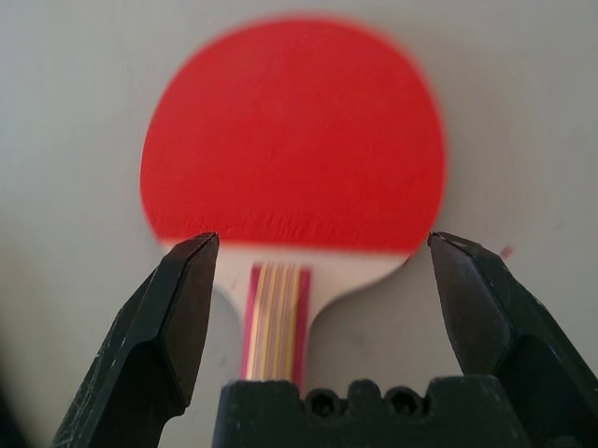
**Distance from the point at (106, 258) to the point at (223, 42)? (Unit: centimetres) Leave out the unit.**
13.1

**Could you figure out which of the point at (106, 258) and the point at (414, 207) is farther away?**
point at (106, 258)

**Estimate depth: the point at (466, 255). (Unit: centimetres) Leave out the unit.**
10.0

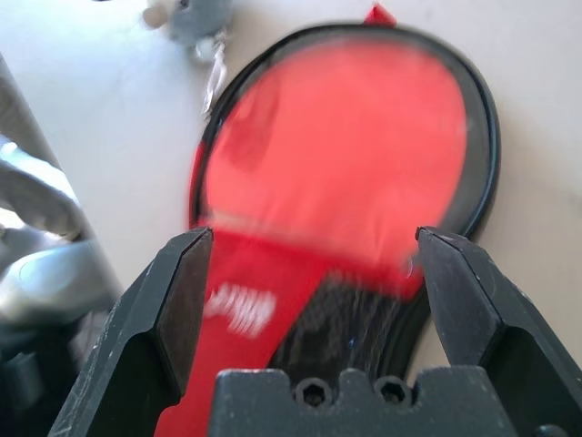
**Distance from the point at (320, 220) to the point at (453, 210)? (Unit: centimetres) Leave out the unit.**
6.4

**Could you figure out which of the point at (483, 191) and the point at (227, 121) is farther away?**
point at (227, 121)

**Estimate depth: the point at (453, 210). (Unit: centimetres) Leave out the unit.**
16.9

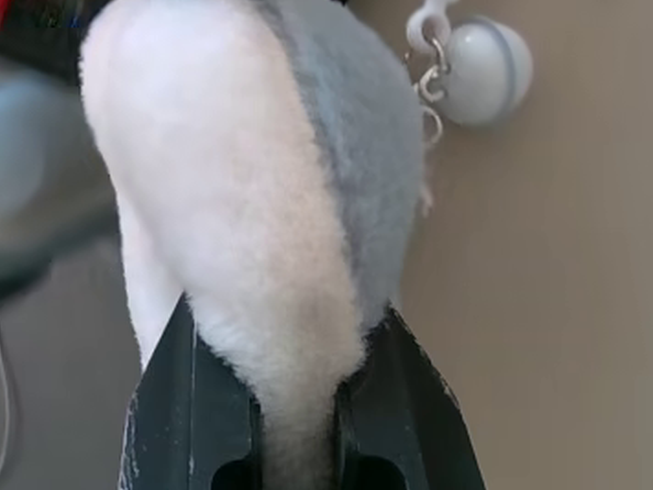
**Distance from the point at (378, 468) to the point at (167, 175)? (Unit: centimetres) Leave out the unit.**
4.2

**Estimate depth: the point at (167, 175). (Unit: centimetres) Leave out the unit.**
8.7

